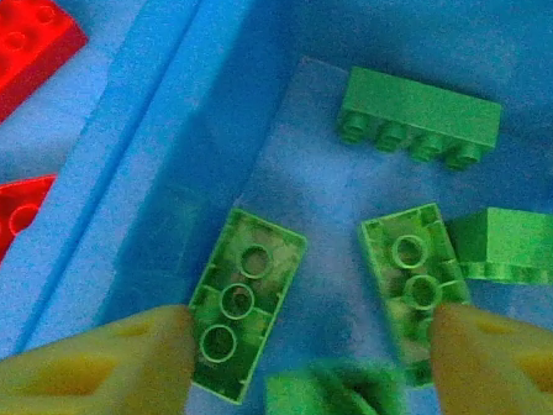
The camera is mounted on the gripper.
To protect a centred gripper from the green lego @ <407, 248>, on which side should a bumper pad go, left or right?
Answer: Right.
A puck slides from the green lego @ <407, 248> horizontally toward the left border of the image. Will it go over the image's central vertical line?
Answer: Yes.
